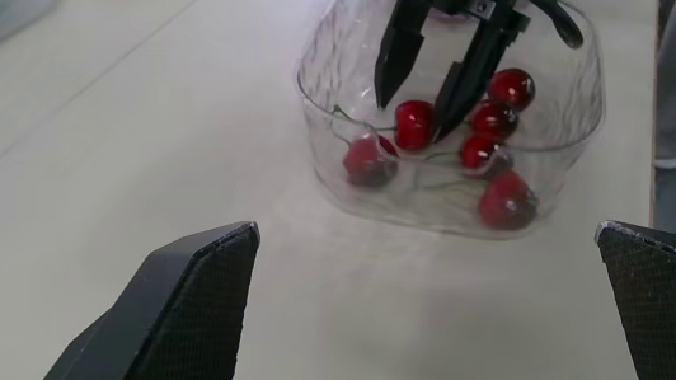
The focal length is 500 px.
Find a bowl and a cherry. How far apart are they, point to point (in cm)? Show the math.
Bowl: pixel (493, 200), depth ≈ 27.8 cm
Cherry: pixel (370, 169), depth ≈ 29.5 cm
Gap in the image plane ≈ 7.1 cm
Depth gap = 29.5 - 27.8 = 1.7 cm
Distance = √(gap in the image plane² + depth gap²) = √(7.1² + 1.7²) = 7.3 cm
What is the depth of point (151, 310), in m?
0.064
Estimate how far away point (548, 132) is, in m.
0.333
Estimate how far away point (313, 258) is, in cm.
26.6
